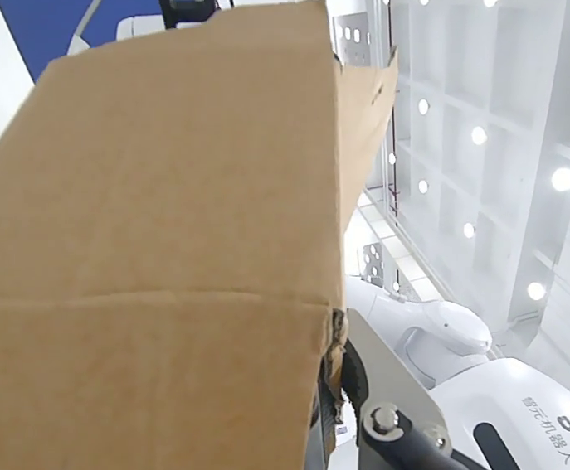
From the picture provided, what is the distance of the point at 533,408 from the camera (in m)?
0.35

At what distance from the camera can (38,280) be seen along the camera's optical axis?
68 millimetres

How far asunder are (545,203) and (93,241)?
5.31 m

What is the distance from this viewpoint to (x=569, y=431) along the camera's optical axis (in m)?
0.33

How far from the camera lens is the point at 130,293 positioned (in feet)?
0.21

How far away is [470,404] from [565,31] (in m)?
4.90

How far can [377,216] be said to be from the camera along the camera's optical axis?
771.6 centimetres

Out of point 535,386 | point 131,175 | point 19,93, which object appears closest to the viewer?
point 131,175

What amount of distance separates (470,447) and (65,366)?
409mm

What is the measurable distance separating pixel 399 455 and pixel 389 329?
54.2cm

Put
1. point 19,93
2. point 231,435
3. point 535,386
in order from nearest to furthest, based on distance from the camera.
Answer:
point 231,435
point 535,386
point 19,93

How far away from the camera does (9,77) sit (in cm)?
57.3

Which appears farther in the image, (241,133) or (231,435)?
(241,133)

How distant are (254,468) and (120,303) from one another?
3.3 centimetres

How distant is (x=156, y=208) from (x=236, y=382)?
0.114 feet

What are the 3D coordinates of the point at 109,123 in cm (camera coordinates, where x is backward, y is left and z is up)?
(-9.3, 3.6, 2.3)

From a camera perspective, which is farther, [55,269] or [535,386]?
[535,386]

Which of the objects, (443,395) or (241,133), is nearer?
(241,133)

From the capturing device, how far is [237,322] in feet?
0.20

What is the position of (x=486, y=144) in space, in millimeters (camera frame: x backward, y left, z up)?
(-5309, -2692, 1234)

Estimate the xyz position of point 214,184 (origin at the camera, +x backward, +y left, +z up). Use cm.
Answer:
(-7.8, 1.3, 0.9)

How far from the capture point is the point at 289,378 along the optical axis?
0.06m

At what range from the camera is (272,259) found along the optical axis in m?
0.07
